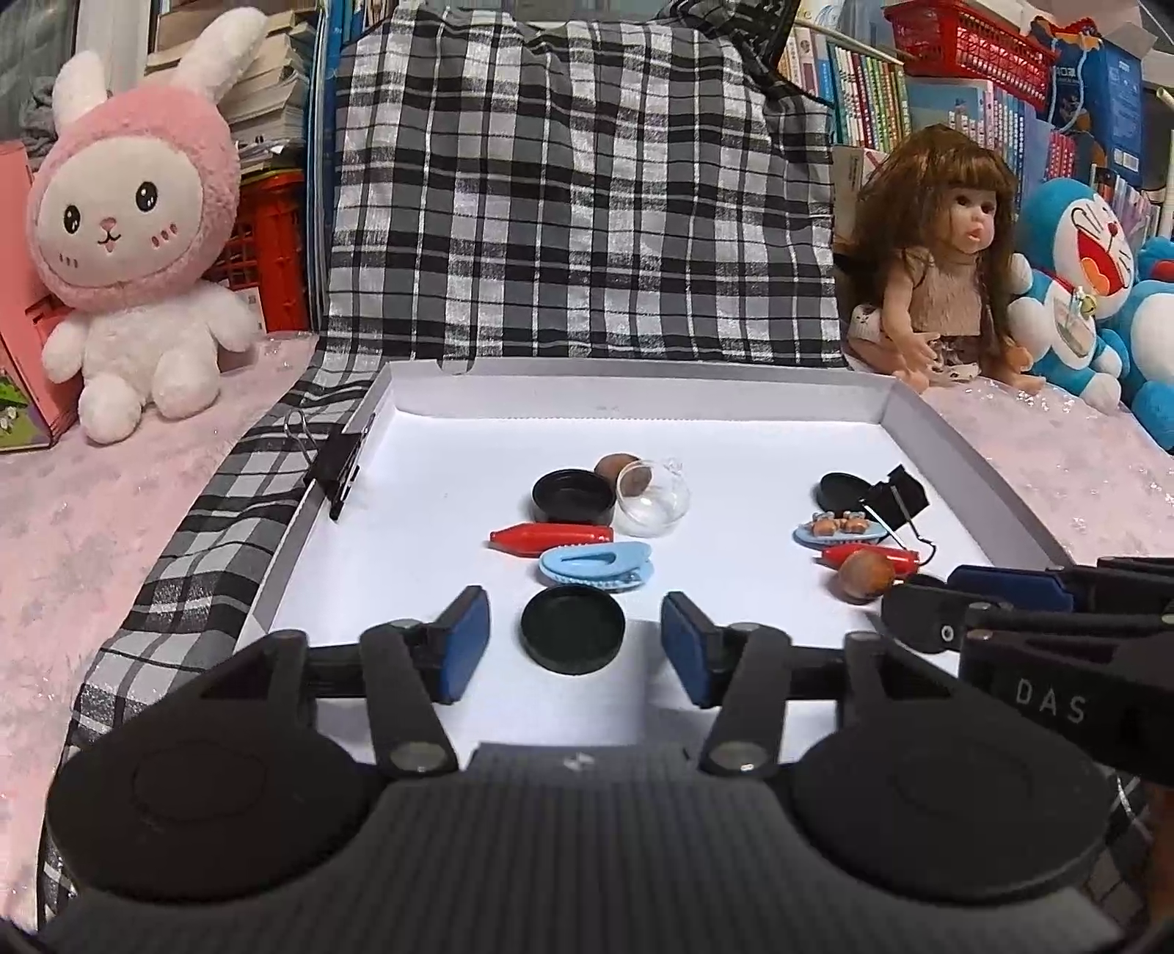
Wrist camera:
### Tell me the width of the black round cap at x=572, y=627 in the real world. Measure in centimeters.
The physical width of the black round cap at x=572, y=627 comes out to 3.3 cm.

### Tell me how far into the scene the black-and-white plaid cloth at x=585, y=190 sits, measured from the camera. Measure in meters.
The distance between the lens and the black-and-white plaid cloth at x=585, y=190 is 0.357 m.

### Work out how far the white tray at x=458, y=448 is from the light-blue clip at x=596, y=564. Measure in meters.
Measured point to point, the white tray at x=458, y=448 and the light-blue clip at x=596, y=564 are 0.107 m apart.

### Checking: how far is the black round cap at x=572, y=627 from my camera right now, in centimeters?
The black round cap at x=572, y=627 appears at a camera distance of 17.0 cm.

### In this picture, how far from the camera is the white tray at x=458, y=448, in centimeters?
Looking through the camera, the white tray at x=458, y=448 is about 26.4 cm away.

